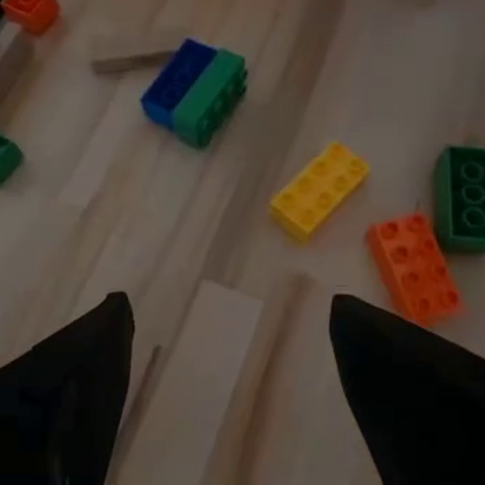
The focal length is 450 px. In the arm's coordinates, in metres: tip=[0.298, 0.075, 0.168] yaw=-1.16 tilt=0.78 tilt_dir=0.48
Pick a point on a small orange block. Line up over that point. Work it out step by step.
Small orange block: pixel (409, 259)
Going straight down, the gripper lands at: (236, 391)
Gap right in the picture ~ 0.105 m
Gap up in the picture ~ 0.070 m
Picture right, in the arm's axes = (cos(yaw), sin(yaw)) = (cos(-1.16), sin(-1.16)) = (0.399, -0.917)
Picture up, in the arm's axes = (-sin(yaw), cos(yaw)) = (0.917, 0.399)
Move = gap right * picture right + gap up * picture up = 0.105 * (0.399, -0.917) + 0.070 * (0.917, 0.399) = (0.106, -0.068) m
Target = tip + move = (0.298, 0.075) + (0.106, -0.068) = (0.404, 0.007) m
Distance to move = sqrt(0.106**2 + (-0.068)**2) = 0.126 m
Lined up to begin with (within 0.02 m)? 0.126 >= 0.02, so no
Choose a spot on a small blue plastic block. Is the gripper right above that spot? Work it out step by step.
Small blue plastic block: pixel (189, 62)
Going straight down, the gripper lands at: (236, 391)
Gap right in the picture ~ -0.026 m
Gap up in the picture ~ 0.224 m
Picture right, in the arm's axes = (cos(yaw), sin(yaw)) = (cos(-1.16), sin(-1.16)) = (0.399, -0.917)
Picture up, in the arm's axes = (-sin(yaw), cos(yaw)) = (0.917, 0.399)
Move = gap right * picture right + gap up * picture up = -0.026 * (0.399, -0.917) + 0.224 * (0.917, 0.399) = (0.195, 0.113) m
Target = tip + move = (0.298, 0.075) + (0.195, 0.113) = (0.493, 0.188) m
Distance to move = sqrt(0.195**2 + 0.113**2) = 0.225 m
Lined up (within 0.02 m)? 0.225 >= 0.02, so no
